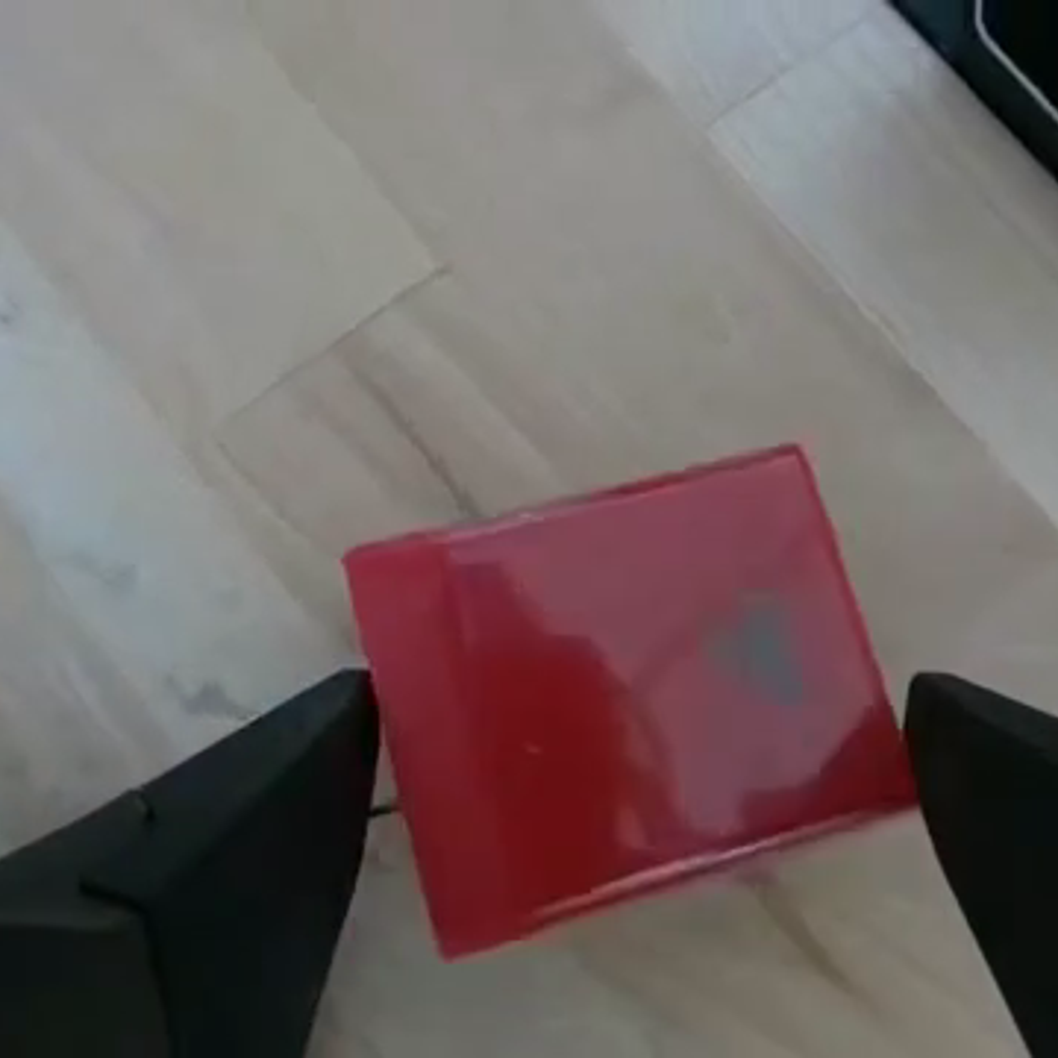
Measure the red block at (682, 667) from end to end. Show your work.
Real size ≈ 5.7 cm
Endpoints: (389, 758), (860, 613)
Size in the image = sqrt((860 - 389)^2 + (758 - 613)^2) = 493 px
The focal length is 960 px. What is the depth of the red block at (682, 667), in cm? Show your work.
Depth = focal length * real size / size in the image = 960 * 5.7 / 493 = 11.1 cm
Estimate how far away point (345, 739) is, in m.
0.093
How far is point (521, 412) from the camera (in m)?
0.141
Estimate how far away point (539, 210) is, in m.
0.148
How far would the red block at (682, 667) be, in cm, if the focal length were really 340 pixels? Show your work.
Depth = focal length * real size / size in the image = 340 * 5.7 / 493 = 3.9 cm
